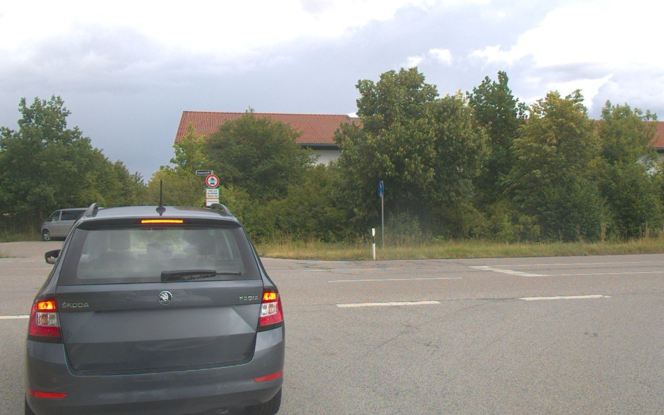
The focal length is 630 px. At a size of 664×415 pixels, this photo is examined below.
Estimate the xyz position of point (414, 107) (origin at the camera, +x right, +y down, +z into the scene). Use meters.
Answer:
(4.04, -4.66, 30.88)

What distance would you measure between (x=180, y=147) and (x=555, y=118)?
23.1 metres

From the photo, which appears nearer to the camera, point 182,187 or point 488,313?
point 488,313

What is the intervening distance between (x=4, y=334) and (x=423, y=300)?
5871 mm

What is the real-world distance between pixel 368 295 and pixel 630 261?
36.4 ft

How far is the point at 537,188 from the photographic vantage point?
33435 millimetres

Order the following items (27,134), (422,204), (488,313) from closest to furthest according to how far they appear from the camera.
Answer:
(488,313) → (422,204) → (27,134)

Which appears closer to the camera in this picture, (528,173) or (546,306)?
(546,306)

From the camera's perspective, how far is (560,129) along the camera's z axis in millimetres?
32290

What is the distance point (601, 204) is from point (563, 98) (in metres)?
5.73

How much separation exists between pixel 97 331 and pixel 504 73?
39122 millimetres

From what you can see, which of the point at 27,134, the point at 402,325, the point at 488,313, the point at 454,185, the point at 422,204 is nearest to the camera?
the point at 402,325

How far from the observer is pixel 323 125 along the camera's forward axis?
5384 centimetres

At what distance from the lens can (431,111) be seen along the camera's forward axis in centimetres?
2993

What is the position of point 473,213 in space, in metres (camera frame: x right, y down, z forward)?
(7.71, 0.33, 34.49)

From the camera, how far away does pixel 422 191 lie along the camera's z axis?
99.0 feet

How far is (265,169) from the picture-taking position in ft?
116

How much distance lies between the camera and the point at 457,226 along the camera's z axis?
3390cm

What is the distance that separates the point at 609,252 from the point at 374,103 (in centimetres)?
1326

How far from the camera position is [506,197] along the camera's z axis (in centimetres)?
3464

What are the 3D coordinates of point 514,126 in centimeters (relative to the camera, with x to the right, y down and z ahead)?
(1098, -464, 3795)

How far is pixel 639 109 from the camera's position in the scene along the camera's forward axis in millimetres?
39103

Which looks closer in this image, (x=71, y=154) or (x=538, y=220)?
(x=538, y=220)
